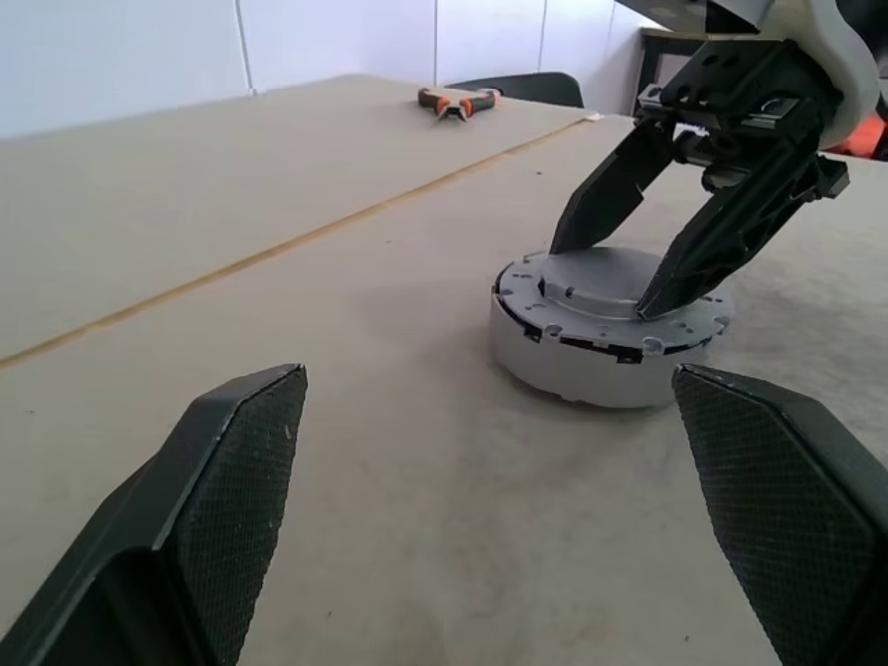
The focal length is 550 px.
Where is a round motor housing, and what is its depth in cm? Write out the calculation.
Pixel: (569, 333)
Edges: (491, 306), (707, 342)
Size in the image = √((707 - 491)² + (342 - 306)²) = 219 px
True size ≈ 8.4 cm
Distance from the camera = focal length · true size / size in the image = 550 · 8.4 / 219 = 21.1 cm
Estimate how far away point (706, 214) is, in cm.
19.4
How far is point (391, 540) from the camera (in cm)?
16.6
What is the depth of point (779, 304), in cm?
28.7
